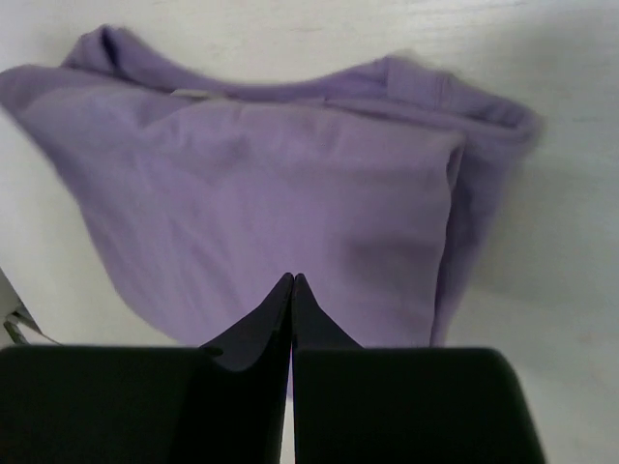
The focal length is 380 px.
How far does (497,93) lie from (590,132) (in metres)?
0.031

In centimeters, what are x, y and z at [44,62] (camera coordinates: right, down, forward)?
(-16.7, -11.1, 23.6)

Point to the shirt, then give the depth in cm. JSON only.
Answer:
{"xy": [272, 185], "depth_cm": 18.4}

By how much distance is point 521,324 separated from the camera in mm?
168

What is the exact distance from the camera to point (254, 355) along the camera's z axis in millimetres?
70

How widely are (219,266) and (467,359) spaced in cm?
22.2

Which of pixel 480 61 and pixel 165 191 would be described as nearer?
pixel 480 61

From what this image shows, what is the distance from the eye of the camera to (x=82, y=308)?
45.6 centimetres

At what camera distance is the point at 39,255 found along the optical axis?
1.413 feet

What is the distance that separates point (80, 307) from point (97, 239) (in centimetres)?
22.1

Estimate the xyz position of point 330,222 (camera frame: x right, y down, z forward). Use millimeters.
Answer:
(9, -7, 176)

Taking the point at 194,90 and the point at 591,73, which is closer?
the point at 591,73

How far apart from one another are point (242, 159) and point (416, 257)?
93 mm

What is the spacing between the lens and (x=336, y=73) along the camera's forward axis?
0.482ft

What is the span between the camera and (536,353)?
0.564 feet

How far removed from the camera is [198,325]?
28.9 cm

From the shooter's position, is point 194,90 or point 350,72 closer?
point 350,72

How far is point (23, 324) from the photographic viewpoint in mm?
674
